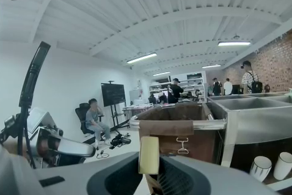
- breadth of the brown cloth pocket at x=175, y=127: 0.042 metres.
